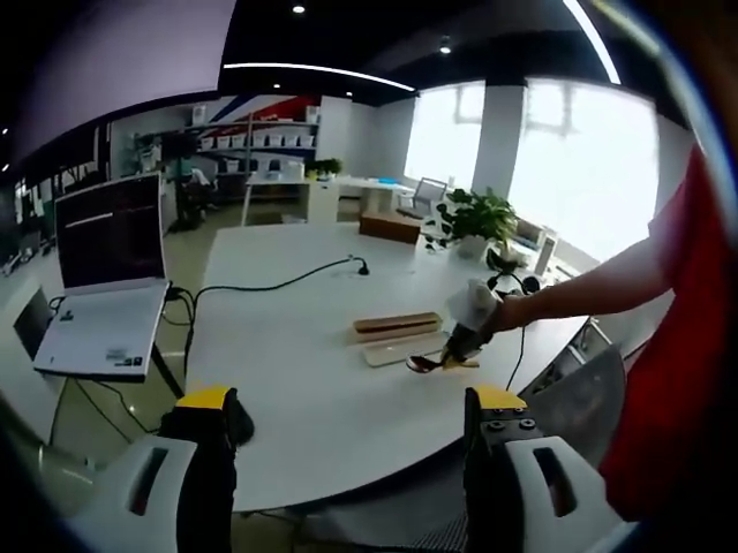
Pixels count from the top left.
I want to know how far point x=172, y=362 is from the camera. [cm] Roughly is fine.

about 119 centimeters

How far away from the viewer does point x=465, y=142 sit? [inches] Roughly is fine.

about 117 inches

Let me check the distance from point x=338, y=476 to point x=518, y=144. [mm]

about 3194 millimeters

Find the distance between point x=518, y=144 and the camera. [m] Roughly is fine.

about 2.08 meters

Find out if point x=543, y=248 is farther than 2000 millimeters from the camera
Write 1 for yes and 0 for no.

0

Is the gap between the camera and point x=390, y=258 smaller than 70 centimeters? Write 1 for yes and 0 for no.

0

